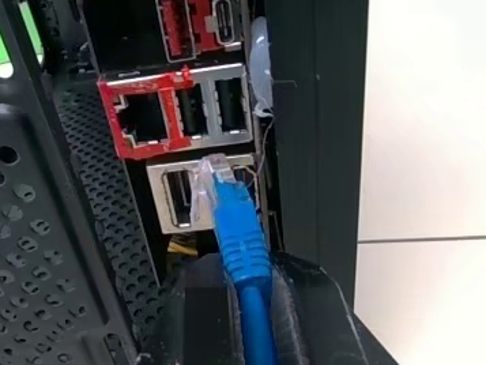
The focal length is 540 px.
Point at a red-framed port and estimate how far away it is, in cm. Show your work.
Location: (143, 119)
Endpoints: (146, 78), (157, 154)
Apparent size = √((157 - 146)² + (154 - 78)²) = 77 px
True size ≈ 1.8 cm
Distance from the camera = focal length × true size / apparent size = 540 × 1.8 / 77 = 12.6 cm
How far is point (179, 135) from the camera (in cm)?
12.1
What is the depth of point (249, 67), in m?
0.11
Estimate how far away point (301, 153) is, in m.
0.12
